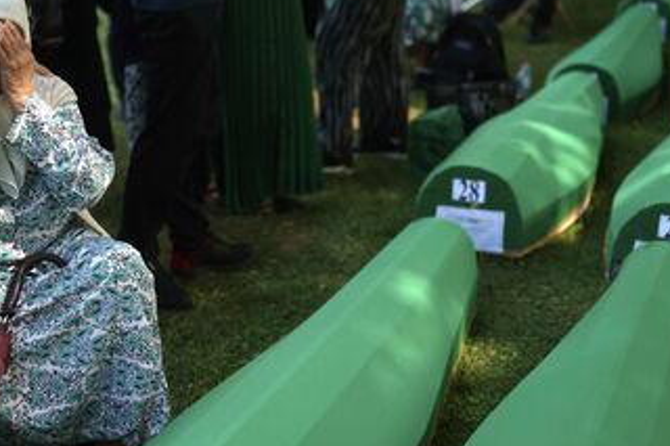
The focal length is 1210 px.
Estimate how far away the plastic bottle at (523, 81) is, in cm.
591.8
